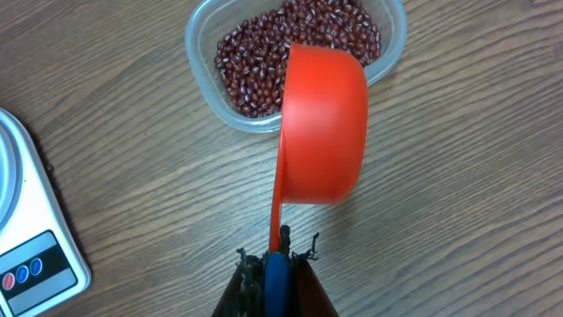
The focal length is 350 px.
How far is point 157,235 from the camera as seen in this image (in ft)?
1.08

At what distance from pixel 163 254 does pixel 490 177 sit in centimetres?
30.2

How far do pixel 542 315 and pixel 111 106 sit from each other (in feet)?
1.41

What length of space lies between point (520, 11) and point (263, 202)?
0.30m

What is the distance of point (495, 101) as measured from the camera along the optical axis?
311 millimetres

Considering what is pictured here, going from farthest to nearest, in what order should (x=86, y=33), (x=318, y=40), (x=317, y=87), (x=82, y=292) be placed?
(x=86, y=33) → (x=82, y=292) → (x=318, y=40) → (x=317, y=87)

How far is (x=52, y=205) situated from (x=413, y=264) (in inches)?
12.89

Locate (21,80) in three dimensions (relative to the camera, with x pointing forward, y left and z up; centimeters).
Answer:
(35.5, 26.5, 7.9)

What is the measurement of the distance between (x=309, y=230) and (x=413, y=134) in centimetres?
12.8

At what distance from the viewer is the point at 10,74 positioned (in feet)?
1.17

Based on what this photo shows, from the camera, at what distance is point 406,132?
316 millimetres

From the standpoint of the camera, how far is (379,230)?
1.021ft

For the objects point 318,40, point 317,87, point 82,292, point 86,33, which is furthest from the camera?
point 86,33

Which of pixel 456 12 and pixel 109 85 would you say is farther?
pixel 109 85

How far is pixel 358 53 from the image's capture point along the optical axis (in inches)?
11.12

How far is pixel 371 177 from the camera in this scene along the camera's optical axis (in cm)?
31.5

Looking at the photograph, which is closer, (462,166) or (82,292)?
(462,166)

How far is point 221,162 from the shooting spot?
0.33 m

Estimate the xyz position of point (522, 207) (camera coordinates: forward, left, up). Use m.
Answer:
(0.302, -0.209, -0.043)

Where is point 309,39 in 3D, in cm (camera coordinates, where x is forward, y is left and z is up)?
(28.7, -2.3, 9.8)

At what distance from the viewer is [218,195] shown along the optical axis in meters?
0.33

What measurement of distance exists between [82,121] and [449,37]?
0.36 m

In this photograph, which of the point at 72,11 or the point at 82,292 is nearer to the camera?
the point at 82,292
